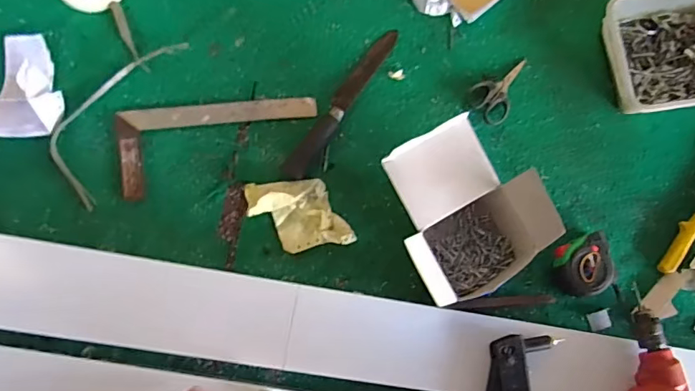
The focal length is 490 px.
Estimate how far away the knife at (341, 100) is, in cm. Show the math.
Edge pixels: (397, 30), (289, 181)
Physical span parallel to the image plane: about 24.6 cm
Span in pixels = sqrt((397 - 289)^2 + (181 - 30)^2) = 186 px
Distance from the camera = focal length * physical span / span in pixels = 490 * 24.6 / 186 = 64.8 cm
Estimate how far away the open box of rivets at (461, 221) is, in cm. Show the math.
Edge pixels: (430, 131), (508, 281)
Physical span parallel to the image plane: about 20.9 cm
Span in pixels = sqrt((508 - 430)^2 + (281 - 131)^2) = 169 px
Distance from the camera = focal length * physical span / span in pixels = 490 * 20.9 / 169 = 60.6 cm
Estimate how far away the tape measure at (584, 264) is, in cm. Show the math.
Edge pixels: (584, 234), (584, 297)
Physical span parallel to the image plane: about 8.5 cm
Span in pixels = 297 - 234 = 63 px
Distance from the camera = focal length * physical span / span in pixels = 490 * 8.5 / 63 = 66.1 cm
